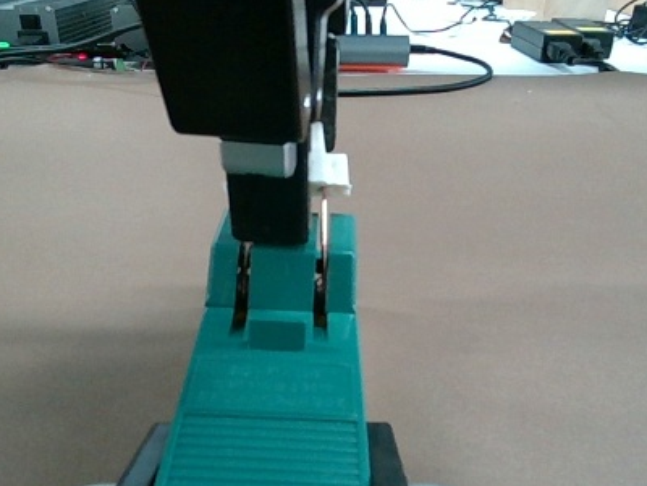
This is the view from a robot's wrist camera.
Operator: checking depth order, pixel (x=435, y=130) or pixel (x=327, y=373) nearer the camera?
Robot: pixel (x=327, y=373)
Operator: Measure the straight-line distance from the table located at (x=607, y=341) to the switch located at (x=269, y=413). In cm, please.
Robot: 13.6
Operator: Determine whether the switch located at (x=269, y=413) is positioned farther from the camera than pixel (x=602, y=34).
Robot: no
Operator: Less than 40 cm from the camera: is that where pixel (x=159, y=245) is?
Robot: yes
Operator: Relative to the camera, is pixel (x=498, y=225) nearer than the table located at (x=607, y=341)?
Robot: no
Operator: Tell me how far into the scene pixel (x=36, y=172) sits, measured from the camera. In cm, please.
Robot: 36.4
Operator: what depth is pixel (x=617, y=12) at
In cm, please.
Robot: 93.7
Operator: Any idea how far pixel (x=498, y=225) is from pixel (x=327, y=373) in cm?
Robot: 17.5
